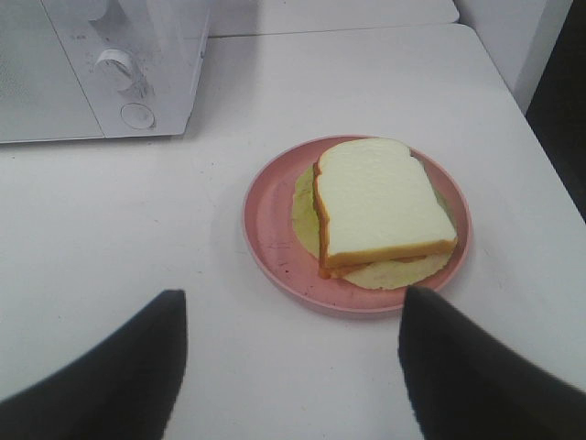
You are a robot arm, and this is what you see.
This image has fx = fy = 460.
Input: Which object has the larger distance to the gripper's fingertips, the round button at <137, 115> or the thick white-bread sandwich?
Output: the round button
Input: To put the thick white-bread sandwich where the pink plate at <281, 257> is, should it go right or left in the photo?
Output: left
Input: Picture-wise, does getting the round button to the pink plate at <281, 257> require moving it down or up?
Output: down
